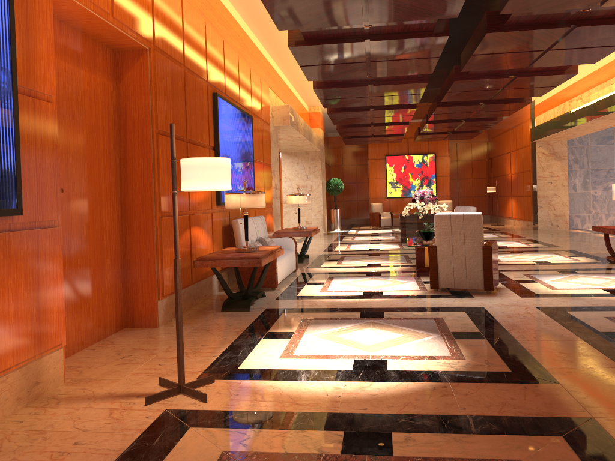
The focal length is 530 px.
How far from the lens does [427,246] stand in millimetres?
7250

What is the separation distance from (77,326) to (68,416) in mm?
1440

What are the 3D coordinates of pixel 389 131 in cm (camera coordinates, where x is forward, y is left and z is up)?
(1696, -261, 249)

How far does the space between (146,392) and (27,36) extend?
2282 mm

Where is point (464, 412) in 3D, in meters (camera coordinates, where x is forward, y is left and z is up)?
(2.86, -0.84, -1.09)

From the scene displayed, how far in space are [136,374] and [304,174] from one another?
13.8m

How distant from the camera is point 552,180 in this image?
53.4 ft

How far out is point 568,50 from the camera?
314 inches

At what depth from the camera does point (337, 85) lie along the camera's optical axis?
1014cm

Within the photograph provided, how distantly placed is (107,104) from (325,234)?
13.3 metres

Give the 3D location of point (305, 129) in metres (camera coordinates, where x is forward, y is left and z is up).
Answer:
(13.63, 0.04, 2.05)

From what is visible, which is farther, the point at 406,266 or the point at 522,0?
the point at 406,266

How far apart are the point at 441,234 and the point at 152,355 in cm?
364

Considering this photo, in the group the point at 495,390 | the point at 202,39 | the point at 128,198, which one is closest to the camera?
the point at 495,390

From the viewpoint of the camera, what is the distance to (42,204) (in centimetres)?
328

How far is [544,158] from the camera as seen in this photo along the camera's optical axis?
1630cm

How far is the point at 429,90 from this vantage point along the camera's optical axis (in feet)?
49.4

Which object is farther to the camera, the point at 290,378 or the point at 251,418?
the point at 290,378

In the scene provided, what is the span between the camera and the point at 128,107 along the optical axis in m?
5.04

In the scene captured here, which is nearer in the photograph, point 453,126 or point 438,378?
point 438,378

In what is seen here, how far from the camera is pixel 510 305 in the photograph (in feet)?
18.2

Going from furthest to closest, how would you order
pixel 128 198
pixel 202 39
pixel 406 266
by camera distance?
pixel 406 266
pixel 202 39
pixel 128 198

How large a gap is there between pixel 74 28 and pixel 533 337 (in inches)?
177
